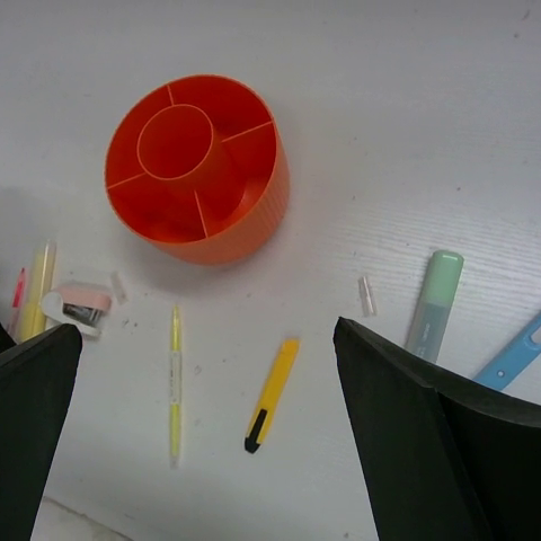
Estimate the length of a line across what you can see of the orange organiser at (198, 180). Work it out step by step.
Physical span ≈ 15.9 cm
Opposite edges: (172, 82), (218, 263)
Span in pixels = √((218 - 172)² + (263 - 82)²) = 187 px
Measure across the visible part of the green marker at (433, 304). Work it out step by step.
Physical span ≈ 2.4 cm
Opposite edges: (419, 300), (450, 309)
Span in pixels = √((450 - 419)² + (309 - 300)²) = 32 px
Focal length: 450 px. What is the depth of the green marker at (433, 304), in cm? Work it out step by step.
Depth = focal length · physical span / span in pixels = 450 · 2.4 / 32 = 33.8 cm
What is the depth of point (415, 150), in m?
0.401
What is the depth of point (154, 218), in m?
0.415
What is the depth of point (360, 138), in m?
0.418
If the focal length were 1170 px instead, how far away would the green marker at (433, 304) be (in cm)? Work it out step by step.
Depth = focal length · physical span / span in pixels = 1170 · 2.4 / 32 = 87.8 cm
